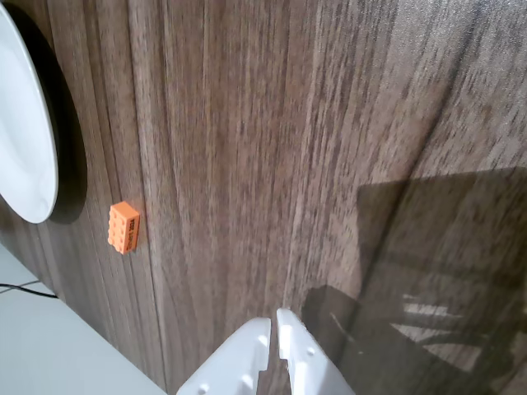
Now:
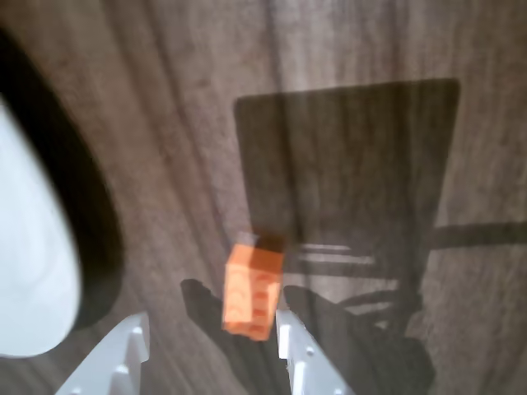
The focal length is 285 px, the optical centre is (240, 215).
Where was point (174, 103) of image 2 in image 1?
[108, 125]
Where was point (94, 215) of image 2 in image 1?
[78, 163]
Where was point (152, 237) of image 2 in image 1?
[97, 183]
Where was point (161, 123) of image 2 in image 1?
[104, 132]
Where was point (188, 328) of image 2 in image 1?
[106, 242]
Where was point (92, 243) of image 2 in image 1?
[76, 177]
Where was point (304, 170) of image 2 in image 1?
[144, 172]
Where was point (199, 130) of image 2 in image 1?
[114, 140]
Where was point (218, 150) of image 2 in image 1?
[120, 151]
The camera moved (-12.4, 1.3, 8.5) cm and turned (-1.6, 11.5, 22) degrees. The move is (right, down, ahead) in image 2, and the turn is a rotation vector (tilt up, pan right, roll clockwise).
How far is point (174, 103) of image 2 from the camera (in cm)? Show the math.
In image 1: (108, 125)
Lens distortion: small
Corrected for the turn = (108, 125) rotated by (1.6, -11.5, -22) degrees = (-1, 180)
Disparity in x = -1 − 174 = -175 px
Pixels from centre = -1 − 240 = -241 px
Depth = (focal length × move right − pixels from centre × move ahead) ÷ disparity = (285 × (-12.4) − (-241) × 8.5) ÷ (-175) = (-3534 − (-2048.5)) ÷ (-175) = -1485.5 ÷ (-175) = 8.5 cm
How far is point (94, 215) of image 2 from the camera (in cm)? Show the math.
In image 1: (78, 163)
Lens distortion: small
Corrected for the turn = (78, 163) rotated by (1.6, -11.5, -22) degrees = (-19, 233)
Disparity in x = -19 − 94 = -113 px
Pixels from centre = -19 − 240 = -259 px
Depth = (focal length × move right − pixels from centre × move ahead) ÷ disparity = (285 × (-12.4) − (-259) × 8.5) ÷ (-113) = (-3534 − (-2201.5)) ÷ (-113) = -1332.5 ÷ (-113) = 11.8 cm
